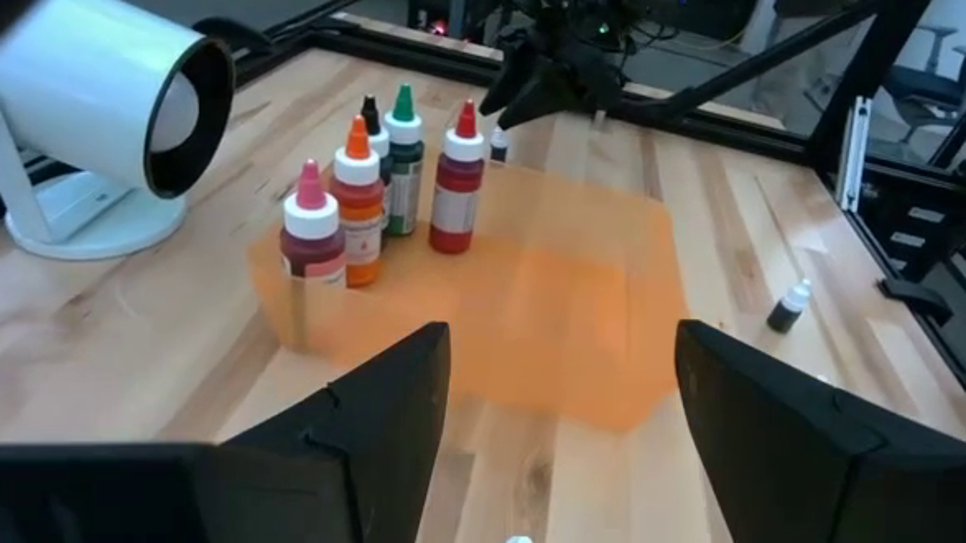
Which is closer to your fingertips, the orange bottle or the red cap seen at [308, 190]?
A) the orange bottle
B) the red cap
B
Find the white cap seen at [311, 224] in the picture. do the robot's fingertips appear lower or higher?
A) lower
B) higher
A
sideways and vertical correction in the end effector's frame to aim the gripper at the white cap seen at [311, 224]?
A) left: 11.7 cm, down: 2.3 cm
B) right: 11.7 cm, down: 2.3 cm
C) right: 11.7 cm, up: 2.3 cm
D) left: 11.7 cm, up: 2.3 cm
A
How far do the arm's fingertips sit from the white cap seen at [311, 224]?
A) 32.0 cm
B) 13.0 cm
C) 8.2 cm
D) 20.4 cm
D
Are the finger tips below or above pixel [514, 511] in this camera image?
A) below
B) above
B
